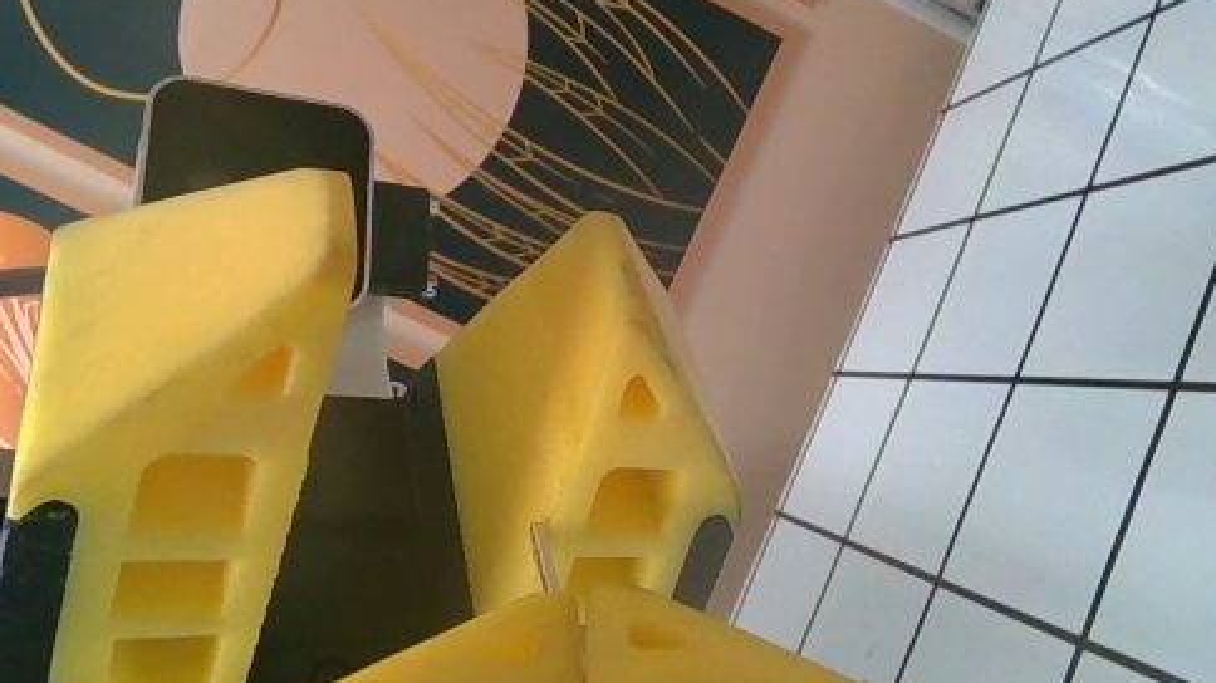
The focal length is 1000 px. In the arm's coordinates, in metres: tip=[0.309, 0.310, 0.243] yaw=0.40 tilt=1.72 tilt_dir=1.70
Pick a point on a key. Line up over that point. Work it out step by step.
Key: pixel (543, 548)
Where the gripper would land: (584, 642)
Error right in the picture ≈ -0.003 m
Error up in the picture ≈ 0.022 m
Picture right, in the arm's axes = (cos(yaw), sin(yaw)) = (cos(0.40), sin(0.40)) = (0.921, 0.389)
Picture up, in the arm's axes = (-sin(yaw), cos(yaw)) = (-0.389, 0.921)
Move = error right * picture right + error up * picture up = -0.003 * (0.921, 0.389) + 0.022 * (-0.389, 0.921) = (-0.011, 0.019) m
New position = tip + move = (0.309, 0.310) + (-0.011, 0.019) = (0.298, 0.329) m
Distance to move = sqrt((-0.011)^2 + 0.019^2) = 0.022 m
Already lined up (within 0.02 m)? 0.022 >= 0.02, so no
